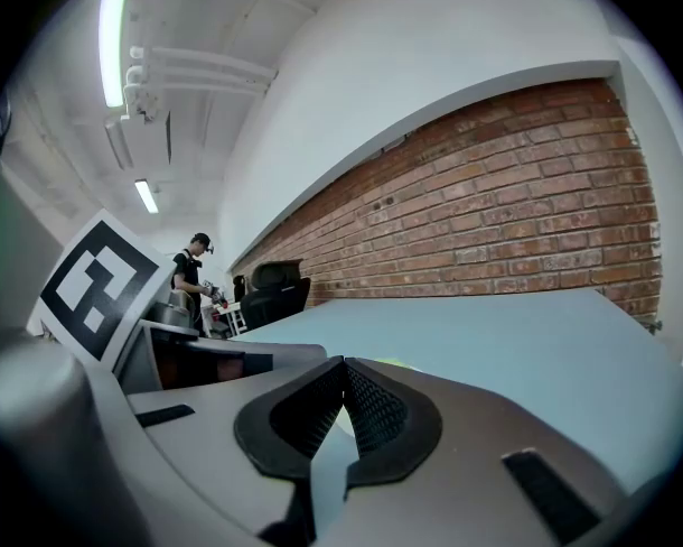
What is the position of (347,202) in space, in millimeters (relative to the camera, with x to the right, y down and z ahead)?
(32, -375, 849)

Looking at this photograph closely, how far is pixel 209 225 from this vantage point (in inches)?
141.30

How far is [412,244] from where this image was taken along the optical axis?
2.127 feet

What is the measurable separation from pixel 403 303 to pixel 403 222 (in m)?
0.331

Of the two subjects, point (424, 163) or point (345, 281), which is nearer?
point (424, 163)

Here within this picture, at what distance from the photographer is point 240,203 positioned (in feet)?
6.151

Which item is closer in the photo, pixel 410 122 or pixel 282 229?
pixel 410 122

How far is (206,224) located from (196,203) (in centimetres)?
61.4

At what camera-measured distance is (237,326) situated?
1614 millimetres

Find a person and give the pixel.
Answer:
(193, 271)

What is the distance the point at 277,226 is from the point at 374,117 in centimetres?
123.5

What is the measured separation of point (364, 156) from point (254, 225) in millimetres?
1323

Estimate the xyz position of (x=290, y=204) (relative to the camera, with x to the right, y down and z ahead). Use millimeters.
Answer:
(-330, -445, 1024)

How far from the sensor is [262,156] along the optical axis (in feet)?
4.030

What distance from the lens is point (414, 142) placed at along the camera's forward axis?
0.540 m

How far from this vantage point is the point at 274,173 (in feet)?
3.618

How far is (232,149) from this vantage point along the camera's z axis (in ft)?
6.643
